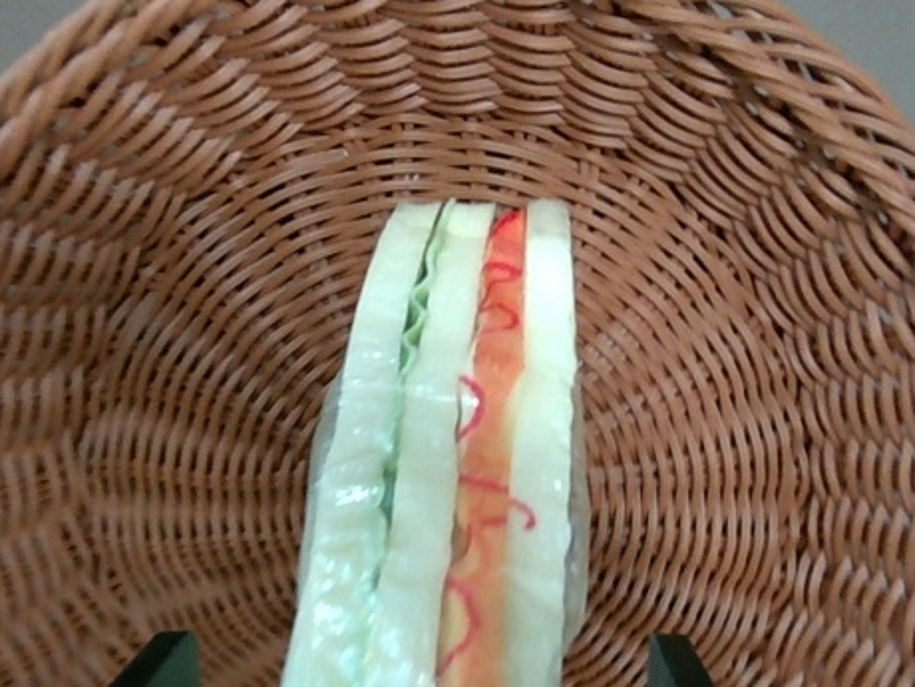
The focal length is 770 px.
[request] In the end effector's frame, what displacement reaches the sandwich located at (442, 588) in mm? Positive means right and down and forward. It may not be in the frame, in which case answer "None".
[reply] (4, -22, -21)
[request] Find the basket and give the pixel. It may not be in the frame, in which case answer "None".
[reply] (798, 309)
